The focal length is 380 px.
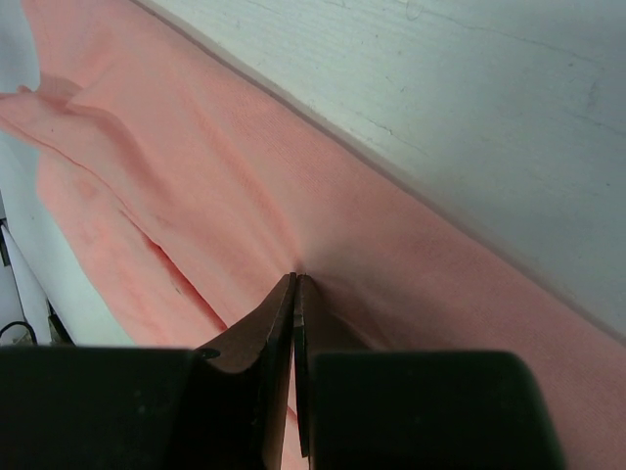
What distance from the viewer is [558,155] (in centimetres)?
8.0

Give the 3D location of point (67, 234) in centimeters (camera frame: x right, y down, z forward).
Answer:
(-20.4, -0.5, 31.5)

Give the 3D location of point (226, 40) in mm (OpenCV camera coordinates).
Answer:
(-32, -73, 139)

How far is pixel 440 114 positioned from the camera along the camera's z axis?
9.4cm

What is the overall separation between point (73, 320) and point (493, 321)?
489 millimetres

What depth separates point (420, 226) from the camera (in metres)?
0.11

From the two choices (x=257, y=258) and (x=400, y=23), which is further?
(x=257, y=258)

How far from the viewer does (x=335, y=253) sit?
0.428 feet

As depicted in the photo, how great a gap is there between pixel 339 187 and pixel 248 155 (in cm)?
4.4

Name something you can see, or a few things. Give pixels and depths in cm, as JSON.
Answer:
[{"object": "cloth", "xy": [196, 176], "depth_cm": 17.6}]

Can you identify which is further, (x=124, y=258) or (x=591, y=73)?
(x=124, y=258)

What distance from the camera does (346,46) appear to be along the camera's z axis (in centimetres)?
10.7

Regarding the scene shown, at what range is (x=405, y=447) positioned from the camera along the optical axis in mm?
31

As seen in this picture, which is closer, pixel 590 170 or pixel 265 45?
pixel 590 170

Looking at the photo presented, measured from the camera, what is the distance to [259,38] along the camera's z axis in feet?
0.42

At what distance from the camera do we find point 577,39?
0.07 metres

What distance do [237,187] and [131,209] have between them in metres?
0.10

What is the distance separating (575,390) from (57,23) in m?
0.32
